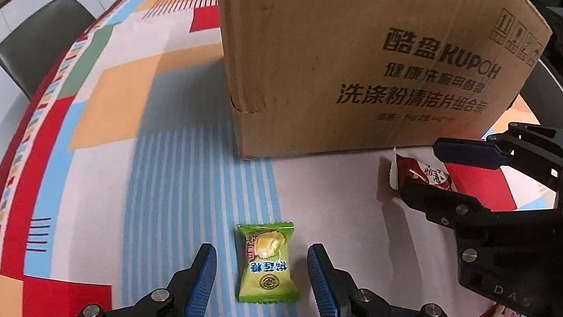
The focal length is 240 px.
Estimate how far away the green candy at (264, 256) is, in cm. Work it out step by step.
Actual size ~ 4.1 cm
Edges: (262, 223), (267, 303)
Size in pixels = sqrt((267 - 262)**2 + (303 - 223)**2) = 80 px
Depth = focal length * actual size / size in pixels = 240 * 4.1 / 80 = 12.3 cm
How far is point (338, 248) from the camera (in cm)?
12.8
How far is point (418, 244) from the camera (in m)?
0.127
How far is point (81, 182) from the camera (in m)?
0.147
